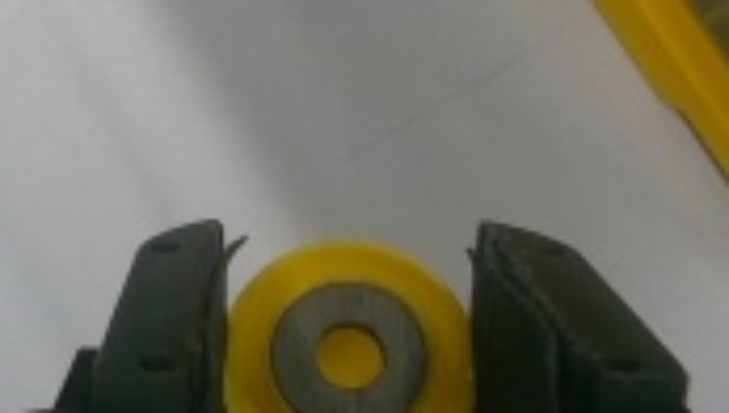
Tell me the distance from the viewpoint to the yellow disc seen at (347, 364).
8.9cm
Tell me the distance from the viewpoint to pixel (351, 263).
9.1cm
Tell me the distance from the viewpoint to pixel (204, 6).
33.8cm
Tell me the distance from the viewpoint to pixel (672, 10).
33.8cm
